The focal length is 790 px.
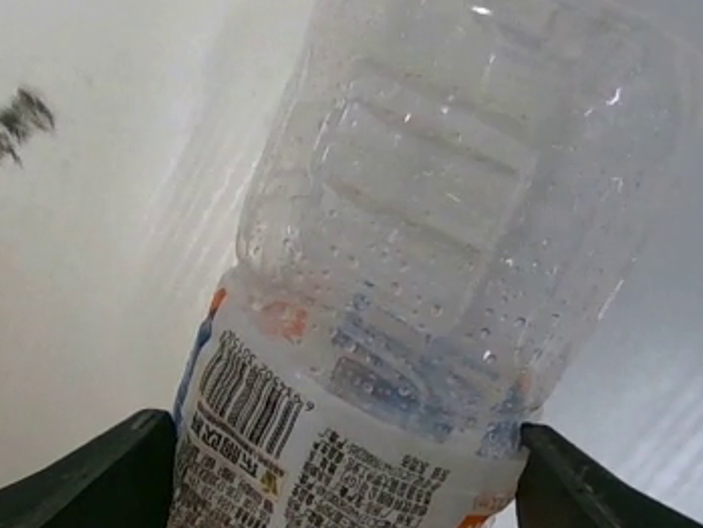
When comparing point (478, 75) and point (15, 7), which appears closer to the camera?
point (478, 75)

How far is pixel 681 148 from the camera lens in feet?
0.601

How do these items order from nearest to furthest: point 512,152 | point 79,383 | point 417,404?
1. point 417,404
2. point 512,152
3. point 79,383

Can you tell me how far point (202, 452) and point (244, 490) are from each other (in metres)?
0.011

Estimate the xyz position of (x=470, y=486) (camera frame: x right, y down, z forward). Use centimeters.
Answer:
(1.9, 3.6, 12.4)

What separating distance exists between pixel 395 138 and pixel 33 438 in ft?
0.451

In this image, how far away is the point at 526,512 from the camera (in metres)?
0.129

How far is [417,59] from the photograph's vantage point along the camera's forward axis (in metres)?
0.182

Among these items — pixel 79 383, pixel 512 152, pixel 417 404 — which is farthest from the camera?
pixel 79 383

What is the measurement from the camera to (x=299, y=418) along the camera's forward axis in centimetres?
12.3

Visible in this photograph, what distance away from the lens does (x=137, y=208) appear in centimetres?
20.9

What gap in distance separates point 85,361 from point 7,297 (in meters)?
0.028

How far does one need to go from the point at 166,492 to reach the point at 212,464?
0.049 feet

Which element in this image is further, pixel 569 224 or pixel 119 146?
pixel 119 146

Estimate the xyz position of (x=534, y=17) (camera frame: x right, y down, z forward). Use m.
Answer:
(0.040, -0.054, 0.178)

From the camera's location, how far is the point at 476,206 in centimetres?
18.1

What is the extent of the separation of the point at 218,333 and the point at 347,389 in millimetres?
25

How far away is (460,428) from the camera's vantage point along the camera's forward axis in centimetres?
12.5

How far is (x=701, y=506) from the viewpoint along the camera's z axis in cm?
19.8

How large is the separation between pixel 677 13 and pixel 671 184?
1.47 inches

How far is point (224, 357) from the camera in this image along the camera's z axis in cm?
13.1

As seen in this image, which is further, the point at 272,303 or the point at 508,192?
the point at 508,192

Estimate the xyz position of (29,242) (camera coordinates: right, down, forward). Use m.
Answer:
(-0.087, -0.005, 0.217)
